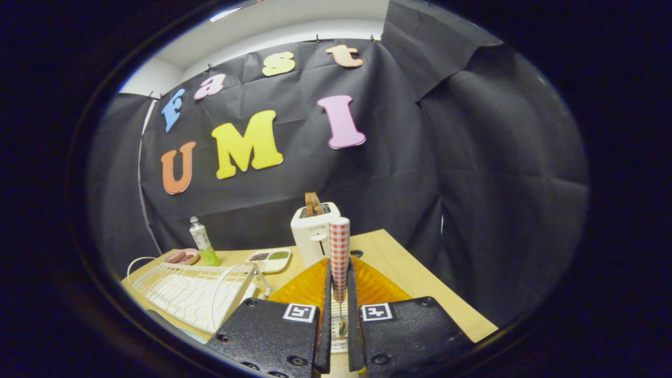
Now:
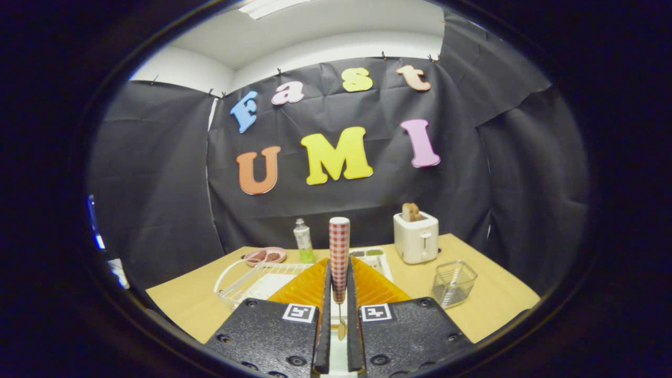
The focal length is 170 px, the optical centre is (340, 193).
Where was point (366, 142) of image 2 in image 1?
[276, 126]
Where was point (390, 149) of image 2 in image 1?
[304, 131]
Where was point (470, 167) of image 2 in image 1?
[410, 146]
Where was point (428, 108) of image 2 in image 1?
[355, 84]
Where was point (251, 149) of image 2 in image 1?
[172, 147]
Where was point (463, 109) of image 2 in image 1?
[403, 83]
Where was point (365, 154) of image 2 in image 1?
[274, 139]
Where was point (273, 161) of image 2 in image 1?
[188, 158]
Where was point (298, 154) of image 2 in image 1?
[210, 147]
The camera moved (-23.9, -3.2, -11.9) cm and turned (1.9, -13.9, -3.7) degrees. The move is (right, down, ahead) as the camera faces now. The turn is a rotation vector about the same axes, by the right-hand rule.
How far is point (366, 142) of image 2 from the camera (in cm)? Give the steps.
Match in image 1: (276, 126)
Lens distortion: too large to triangulate
Depth by eye: about 85.3 cm
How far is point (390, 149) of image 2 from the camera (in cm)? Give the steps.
Match in image 1: (304, 131)
Lens distortion: too large to triangulate
Depth by eye: about 83.7 cm
